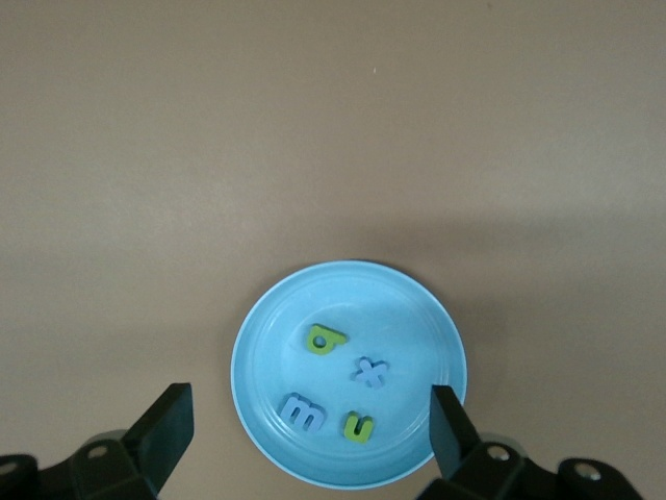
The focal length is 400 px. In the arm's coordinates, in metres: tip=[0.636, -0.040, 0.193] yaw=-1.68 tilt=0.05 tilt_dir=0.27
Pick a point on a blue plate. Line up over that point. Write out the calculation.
Blue plate: pixel (343, 348)
Spot straight below the gripper: (329, 314)
Offset right in the image ~ 0.012 m
Offset up in the image ~ -0.031 m
Image right, in the arm's axes = (cos(yaw), sin(yaw)) = (cos(-1.68), sin(-1.68)) = (-0.109, -0.994)
Image up, in the arm's axes = (-sin(yaw), cos(yaw)) = (0.994, -0.109)
Move = offset right * image right + offset up * image up = 0.012 * (-0.109, -0.994) + (-0.031) * (0.994, -0.109) = (-0.032, -0.009) m
New position = tip + move = (0.636, -0.040) + (-0.032, -0.009) = (0.604, -0.049) m
Distance to move = sqrt((-0.032)**2 + (-0.009)**2) = 0.033 m
Lined up to begin with (within 0.02 m)? 0.033 >= 0.02, so no
